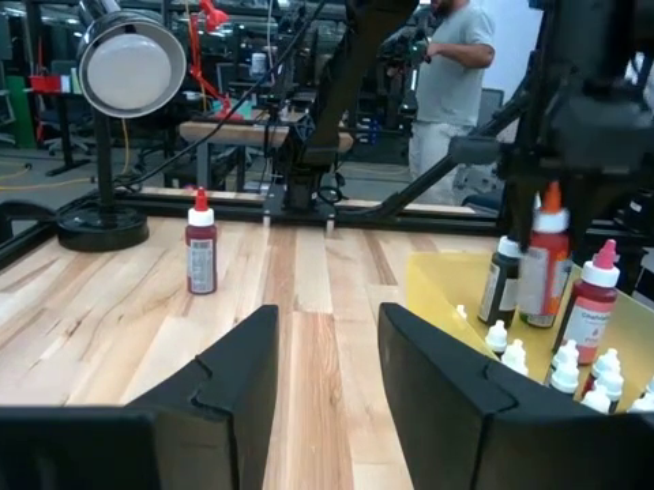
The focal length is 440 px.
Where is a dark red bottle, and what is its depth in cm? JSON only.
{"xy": [202, 223], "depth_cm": 48.0}
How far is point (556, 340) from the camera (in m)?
0.437
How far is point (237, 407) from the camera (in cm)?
6.3
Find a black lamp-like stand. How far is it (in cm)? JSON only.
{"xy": [105, 226], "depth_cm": 61.7}
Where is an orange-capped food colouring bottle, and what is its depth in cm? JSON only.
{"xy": [544, 263], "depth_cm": 39.7}
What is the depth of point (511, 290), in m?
0.457
